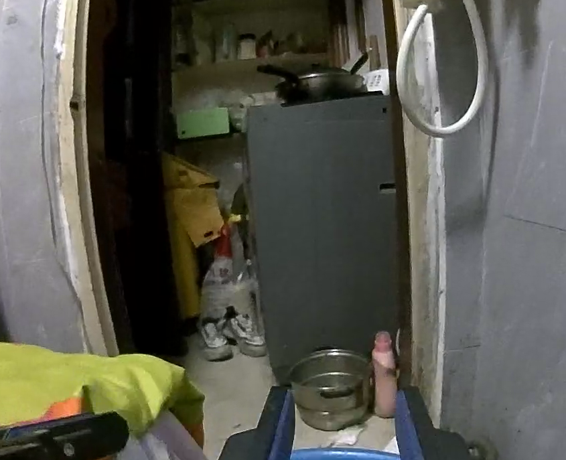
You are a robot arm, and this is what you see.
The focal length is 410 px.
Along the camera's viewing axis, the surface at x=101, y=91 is 86.9cm out.
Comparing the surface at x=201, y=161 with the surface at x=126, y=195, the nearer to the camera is the surface at x=126, y=195.
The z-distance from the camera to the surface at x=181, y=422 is 34.1cm.
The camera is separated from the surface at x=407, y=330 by 88.2cm.
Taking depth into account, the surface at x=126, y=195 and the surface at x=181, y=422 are 124.1cm apart.
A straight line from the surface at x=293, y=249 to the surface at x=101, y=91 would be 66.4cm long.
